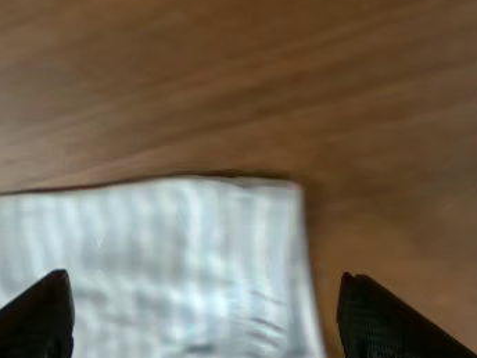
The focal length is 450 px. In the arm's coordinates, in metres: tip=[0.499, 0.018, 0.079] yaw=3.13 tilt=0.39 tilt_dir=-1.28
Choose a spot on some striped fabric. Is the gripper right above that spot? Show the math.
Striped fabric: pixel (179, 249)
Where the gripper would land: (244, 201)
Error right in the picture ≈ -0.027 m
Error up in the picture ≈ -0.021 m
Picture right, in the arm's axes = (cos(yaw), sin(yaw)) = (cos(3.13), sin(3.13)) = (-1.000, 0.012)
Picture up, in the arm's axes = (-sin(yaw), cos(yaw)) = (-0.012, -1.000)
Move = error right × picture right + error up × picture up = -0.027 × (-1.000, 0.012) + (-0.021) × (-0.012, -1.000) = (0.027, 0.021) m
New position = tip + move = (0.499, 0.018) + (0.027, 0.021) = (0.526, 0.039) m
Length of the move = √(0.027² + 0.021²) = 0.034 m
Lined up (within 0.02 m)? 0.034 ≥ 0.02, so no
